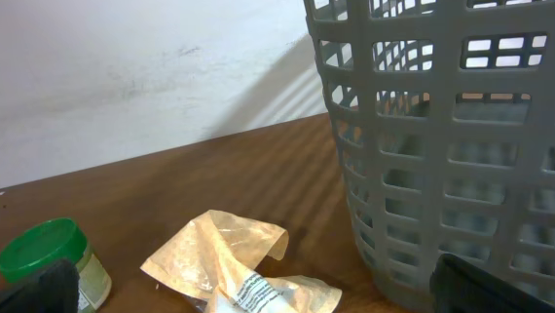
[request] How far from the camera would you say the point at (156, 74) is, in inches? Roughly is fine.
[reply] 22
[request] Give me the depth of the point at (175, 101). In inches, please. Roughly is fine.
[reply] 23
[request] What distance separates the point at (342, 248) from the camera, in inches? Roughly is fine.
[reply] 13
[request] Does the point at (101, 105) sit beyond the 40 inches mark from the camera? (Y/N)
[reply] N
[request] Report the depth value at the point at (123, 85). In inches, please. Roughly is fine.
[reply] 22
[request] Depth estimate for the point at (44, 54), please. In inches, please. Roughly is fine.
[reply] 20
[request] The point at (172, 159) is how far from the camera, in inches? Roughly is fine.
[reply] 23
[request] Please determine how far apart the point at (101, 105) and the point at (44, 54) are. In inches, please. Roughly is fine.
[reply] 4
